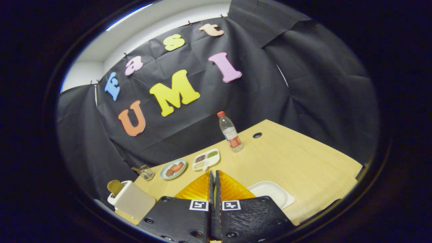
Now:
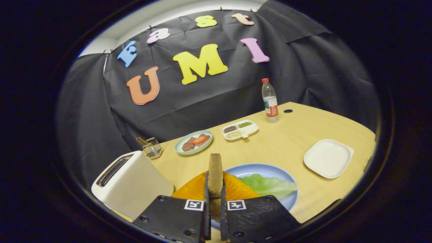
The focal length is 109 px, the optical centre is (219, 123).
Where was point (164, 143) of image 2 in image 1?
[156, 168]
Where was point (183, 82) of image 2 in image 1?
[163, 114]
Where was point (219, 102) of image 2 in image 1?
[197, 129]
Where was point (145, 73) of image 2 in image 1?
[131, 107]
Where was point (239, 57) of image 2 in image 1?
[209, 79]
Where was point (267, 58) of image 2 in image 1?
[239, 74]
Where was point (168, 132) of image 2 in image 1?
[160, 157]
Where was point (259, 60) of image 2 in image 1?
[230, 78]
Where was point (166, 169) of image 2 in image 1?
[155, 190]
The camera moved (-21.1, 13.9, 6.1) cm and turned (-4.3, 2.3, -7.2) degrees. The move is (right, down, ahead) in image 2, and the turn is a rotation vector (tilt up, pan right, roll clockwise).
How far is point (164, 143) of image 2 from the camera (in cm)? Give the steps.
Same point in image 1: (156, 168)
Lens distortion: too large to triangulate
Estimated depth ≈ 65.3 cm
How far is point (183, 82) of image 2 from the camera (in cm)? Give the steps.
Same point in image 1: (163, 114)
Lens distortion: too large to triangulate
Estimated depth ≈ 71.2 cm
